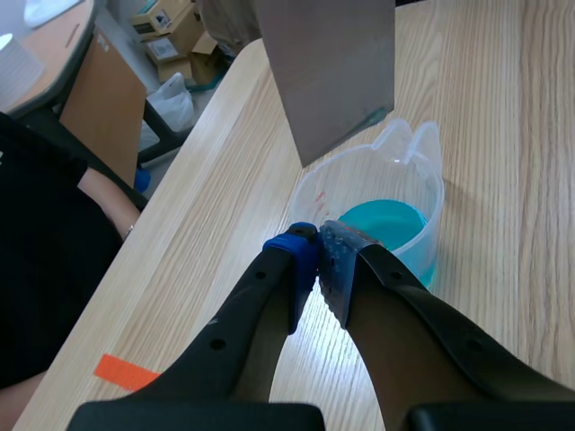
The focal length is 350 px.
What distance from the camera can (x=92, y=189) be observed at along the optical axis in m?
0.626

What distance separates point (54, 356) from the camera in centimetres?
48.4

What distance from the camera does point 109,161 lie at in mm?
1135

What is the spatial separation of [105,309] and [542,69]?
0.495 m

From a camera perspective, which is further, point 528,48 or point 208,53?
point 208,53

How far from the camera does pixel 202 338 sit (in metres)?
0.069

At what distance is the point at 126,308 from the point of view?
1.177ft

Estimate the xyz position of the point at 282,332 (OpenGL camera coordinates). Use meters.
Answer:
(-0.002, -0.031, -0.100)

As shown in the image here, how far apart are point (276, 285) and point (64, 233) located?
56.3 centimetres

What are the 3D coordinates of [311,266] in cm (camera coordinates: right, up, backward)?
(0.7, -1.5, -11.9)

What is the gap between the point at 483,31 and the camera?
15.45 inches

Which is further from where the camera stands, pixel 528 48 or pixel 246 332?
pixel 528 48

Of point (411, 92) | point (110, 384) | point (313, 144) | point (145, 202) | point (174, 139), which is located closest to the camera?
point (313, 144)

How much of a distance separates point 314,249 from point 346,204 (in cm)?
16.4

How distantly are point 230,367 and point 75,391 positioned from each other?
1.142 ft

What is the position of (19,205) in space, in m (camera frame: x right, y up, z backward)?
(-0.390, 0.025, -0.504)

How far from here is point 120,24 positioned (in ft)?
6.160

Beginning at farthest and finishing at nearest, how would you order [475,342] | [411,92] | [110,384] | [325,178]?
1. [411,92]
2. [110,384]
3. [325,178]
4. [475,342]

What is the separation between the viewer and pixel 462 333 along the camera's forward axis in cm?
7.0

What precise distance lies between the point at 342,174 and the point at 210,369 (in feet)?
0.691

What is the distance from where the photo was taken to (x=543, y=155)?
11.05 inches

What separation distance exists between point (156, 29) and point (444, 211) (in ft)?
6.461

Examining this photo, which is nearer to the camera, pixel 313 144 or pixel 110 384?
pixel 313 144
